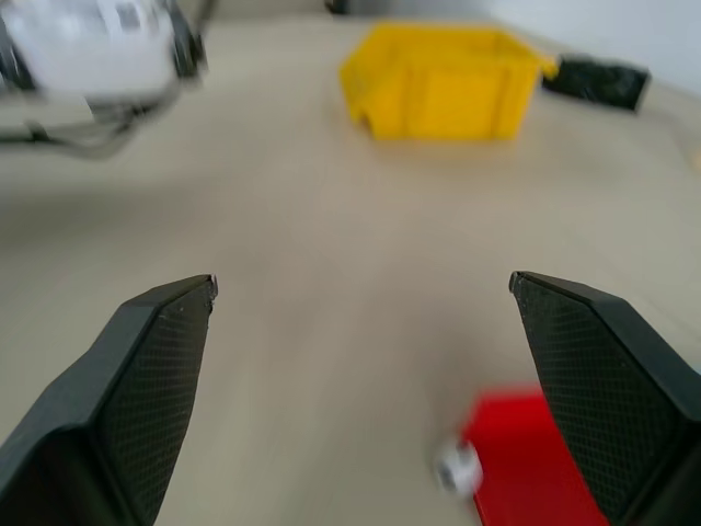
**Question:** Which is closer: the point at <104, 486>, the point at <569, 311>? Format: JSON
**Answer:** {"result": "point at <104, 486>"}

**Question:** How far does the camera sit from the point at <609, 413>? Give it in inches. Format: JSON
**Answer:** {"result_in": 2.7}

**Question:** Compute the norm of the vector from the point at <127, 381> to the point at <582, 427>. Give it in inches. Format: JSON
**Answer:** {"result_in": 2.9}

**Question:** Order the point at <577, 358> and the point at <472, 509> by distance to the camera: which is closest? Format: JSON
**Answer:** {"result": "point at <577, 358>"}

**Question:** For this image, determine the depth of the point at <127, 381>. Give it in inches. Format: JSON
**Answer:** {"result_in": 2.4}

**Question:** What distance is there between the point at <609, 413> and the point at <472, 509>? Give it in inches. Format: JSON
**Answer:** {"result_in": 4.4}

**Question:** Is the point at <582, 427> less than 2 inches out from the lens? Format: JSON
**Answer:** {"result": false}

